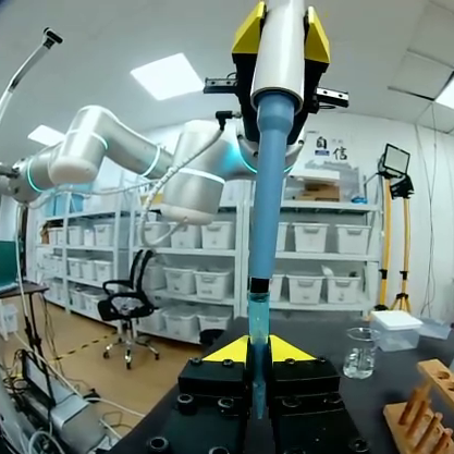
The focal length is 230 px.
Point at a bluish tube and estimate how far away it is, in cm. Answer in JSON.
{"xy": [275, 106], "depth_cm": 9.8}
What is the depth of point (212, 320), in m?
1.971
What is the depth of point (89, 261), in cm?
219.8
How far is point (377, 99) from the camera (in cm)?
184.2
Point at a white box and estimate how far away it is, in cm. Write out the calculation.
Pixel: (310, 234)
Opposite edges: (295, 237), (326, 237)
Apparent size = 326 - 295 = 31 px
Actual size ≈ 24.8 cm
Distance from the camera = focal length × actual size / apparent size = 230 × 24.8 / 31 = 184.0 cm
